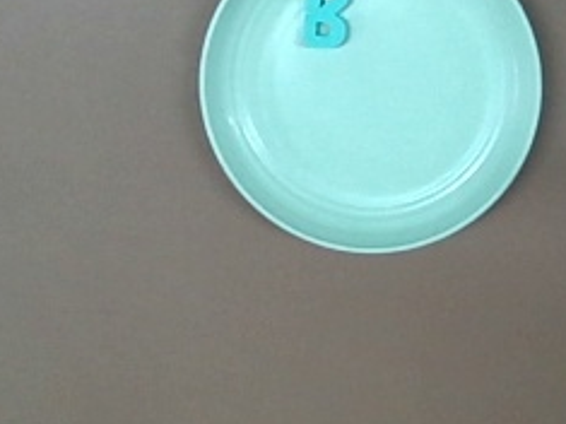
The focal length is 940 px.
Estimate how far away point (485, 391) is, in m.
0.615
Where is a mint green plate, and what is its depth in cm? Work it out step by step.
Position in the image: (372, 54)
Edge pixels: (201, 84), (540, 84)
Span in the image = 540 - 201 = 339 px
Physical span ≈ 20.0 cm
Depth = focal length · physical span / span in the image = 940 · 20.0 / 339 = 55.5 cm
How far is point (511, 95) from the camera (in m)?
0.556
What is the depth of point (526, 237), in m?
0.590
